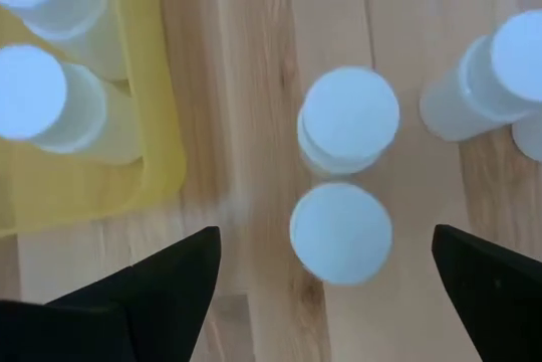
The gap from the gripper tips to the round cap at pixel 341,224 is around 1.0 cm.
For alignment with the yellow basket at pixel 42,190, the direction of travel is left.
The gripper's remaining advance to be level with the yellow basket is 7.9 cm.
